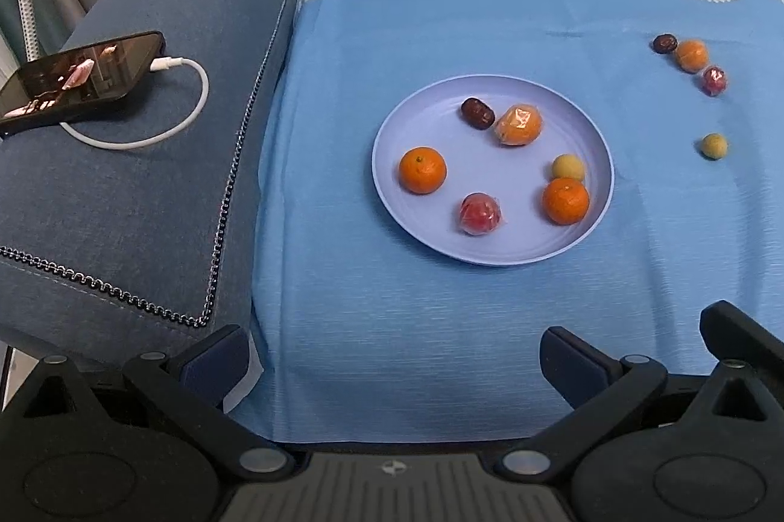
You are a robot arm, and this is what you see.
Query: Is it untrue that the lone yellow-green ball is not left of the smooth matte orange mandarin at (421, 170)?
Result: No
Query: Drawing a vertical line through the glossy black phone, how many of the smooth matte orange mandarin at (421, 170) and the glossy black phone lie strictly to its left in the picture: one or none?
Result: None
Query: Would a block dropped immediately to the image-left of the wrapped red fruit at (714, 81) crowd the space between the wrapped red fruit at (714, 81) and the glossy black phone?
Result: Yes
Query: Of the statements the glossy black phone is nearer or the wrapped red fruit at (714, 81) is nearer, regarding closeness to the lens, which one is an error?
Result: The wrapped red fruit is nearer
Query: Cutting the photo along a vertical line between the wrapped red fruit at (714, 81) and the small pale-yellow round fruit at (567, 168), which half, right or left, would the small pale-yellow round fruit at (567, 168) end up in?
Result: Left
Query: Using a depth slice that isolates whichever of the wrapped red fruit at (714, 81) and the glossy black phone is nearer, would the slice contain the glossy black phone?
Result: Yes
